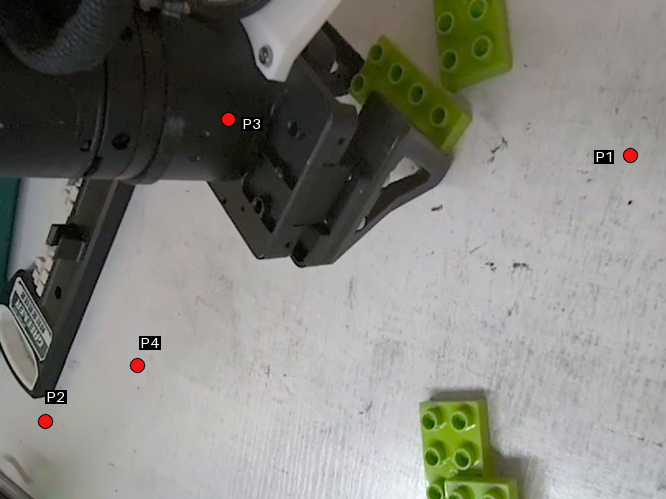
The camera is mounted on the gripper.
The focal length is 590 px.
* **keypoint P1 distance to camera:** 0.233 m
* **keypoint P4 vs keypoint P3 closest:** keypoint P3
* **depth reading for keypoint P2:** 0.498 m
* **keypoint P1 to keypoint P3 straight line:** 0.156 m
